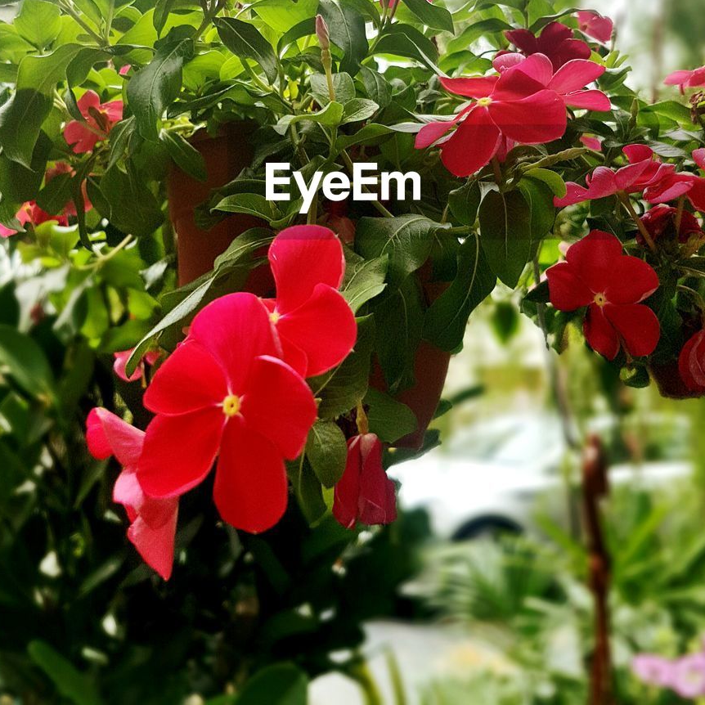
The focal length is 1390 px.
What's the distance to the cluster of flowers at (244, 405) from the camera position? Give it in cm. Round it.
~32 centimeters
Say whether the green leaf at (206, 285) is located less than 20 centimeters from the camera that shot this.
no
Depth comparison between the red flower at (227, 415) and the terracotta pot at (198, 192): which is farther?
the terracotta pot
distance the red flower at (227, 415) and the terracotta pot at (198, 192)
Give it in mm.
~134 millimeters
